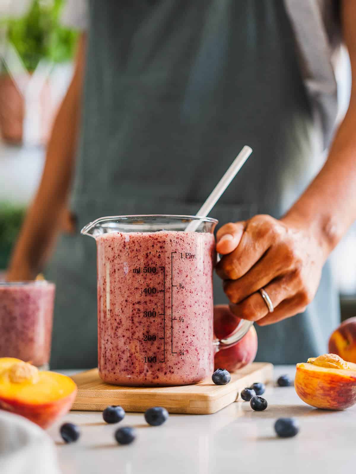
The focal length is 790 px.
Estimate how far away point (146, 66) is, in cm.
92.1
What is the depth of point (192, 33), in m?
0.888
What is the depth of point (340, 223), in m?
0.688
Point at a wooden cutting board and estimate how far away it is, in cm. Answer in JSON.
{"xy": [167, 396], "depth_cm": 56.1}
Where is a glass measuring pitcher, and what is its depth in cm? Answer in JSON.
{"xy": [156, 299], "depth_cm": 57.9}
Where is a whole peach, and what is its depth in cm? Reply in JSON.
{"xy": [238, 352], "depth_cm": 66.4}
